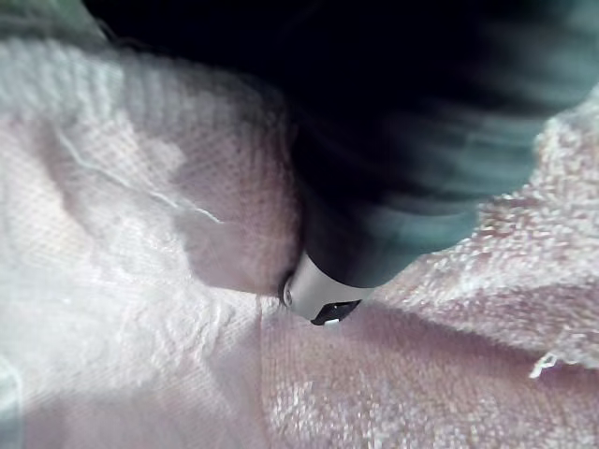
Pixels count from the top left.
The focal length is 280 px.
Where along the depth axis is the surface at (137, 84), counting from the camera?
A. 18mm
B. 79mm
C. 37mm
B

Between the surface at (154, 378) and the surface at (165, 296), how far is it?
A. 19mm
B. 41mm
B

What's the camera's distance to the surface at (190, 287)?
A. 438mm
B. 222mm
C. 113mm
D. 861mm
C

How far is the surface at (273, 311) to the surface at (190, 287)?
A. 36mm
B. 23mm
A

